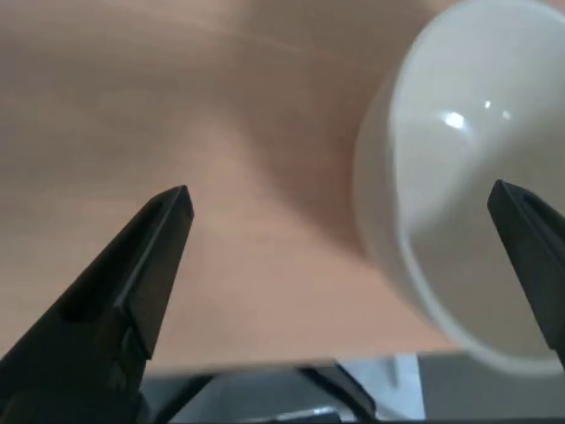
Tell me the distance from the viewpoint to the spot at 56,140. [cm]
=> 14.5
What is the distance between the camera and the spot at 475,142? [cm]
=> 20.2
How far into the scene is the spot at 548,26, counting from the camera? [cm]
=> 15.5
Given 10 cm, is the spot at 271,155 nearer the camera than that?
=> no
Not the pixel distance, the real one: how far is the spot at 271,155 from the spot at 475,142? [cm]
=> 10.9
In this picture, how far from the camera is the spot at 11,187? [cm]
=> 13.8
